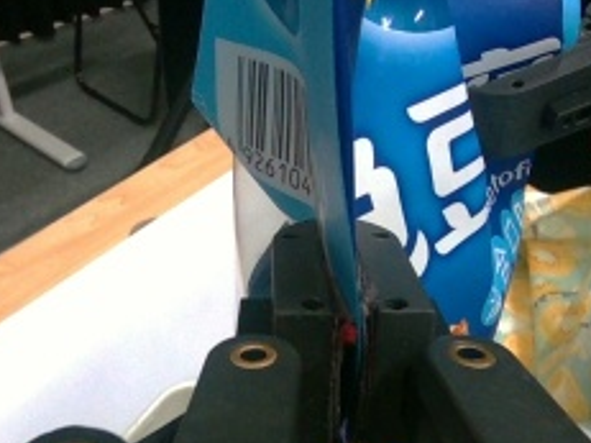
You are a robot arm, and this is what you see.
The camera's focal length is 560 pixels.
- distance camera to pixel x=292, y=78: 11 centimeters
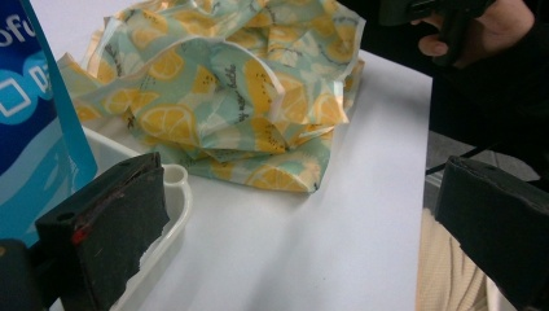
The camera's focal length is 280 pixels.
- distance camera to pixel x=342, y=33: 32 centimeters
